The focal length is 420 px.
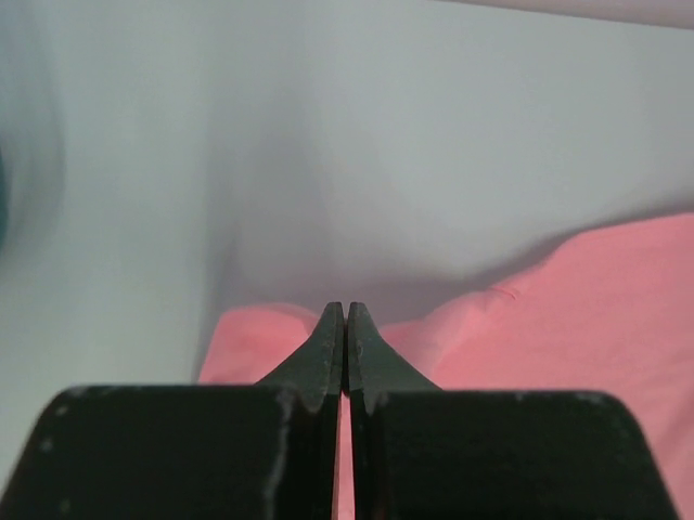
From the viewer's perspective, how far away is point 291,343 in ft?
0.865

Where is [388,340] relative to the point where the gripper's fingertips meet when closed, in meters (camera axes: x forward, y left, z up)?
(0.128, -0.027, -0.033)

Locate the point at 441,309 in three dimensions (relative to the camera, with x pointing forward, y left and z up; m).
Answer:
(0.288, -0.062, -0.031)

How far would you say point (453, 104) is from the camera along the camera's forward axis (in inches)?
11.93

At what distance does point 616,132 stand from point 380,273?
22.5cm

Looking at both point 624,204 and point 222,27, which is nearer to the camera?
point 222,27

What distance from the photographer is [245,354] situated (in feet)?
0.849

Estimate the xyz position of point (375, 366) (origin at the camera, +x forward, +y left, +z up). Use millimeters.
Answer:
(90, -5, -22)

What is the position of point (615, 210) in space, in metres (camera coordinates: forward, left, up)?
(0.325, -0.205, 0.041)

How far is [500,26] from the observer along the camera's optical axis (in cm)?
31.6

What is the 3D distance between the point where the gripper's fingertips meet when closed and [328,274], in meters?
0.127

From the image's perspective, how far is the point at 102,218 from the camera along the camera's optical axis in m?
0.249

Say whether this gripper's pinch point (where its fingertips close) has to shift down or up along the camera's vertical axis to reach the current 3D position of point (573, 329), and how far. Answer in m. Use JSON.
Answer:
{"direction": "down", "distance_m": 0.031}

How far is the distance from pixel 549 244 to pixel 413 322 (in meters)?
0.120

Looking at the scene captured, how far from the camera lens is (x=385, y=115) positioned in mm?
291

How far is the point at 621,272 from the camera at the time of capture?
322mm

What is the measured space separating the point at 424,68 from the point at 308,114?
92mm

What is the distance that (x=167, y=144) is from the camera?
260 millimetres

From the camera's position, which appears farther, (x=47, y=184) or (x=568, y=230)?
(x=568, y=230)

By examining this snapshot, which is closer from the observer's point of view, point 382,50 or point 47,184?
point 47,184

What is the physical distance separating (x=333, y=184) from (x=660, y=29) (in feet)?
1.020

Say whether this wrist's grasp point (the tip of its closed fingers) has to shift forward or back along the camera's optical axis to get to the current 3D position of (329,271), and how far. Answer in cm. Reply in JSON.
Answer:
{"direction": "forward", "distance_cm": 12.6}

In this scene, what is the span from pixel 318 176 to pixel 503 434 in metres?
0.258

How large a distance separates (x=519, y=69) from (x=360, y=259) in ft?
0.628

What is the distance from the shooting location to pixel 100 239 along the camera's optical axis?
248 millimetres
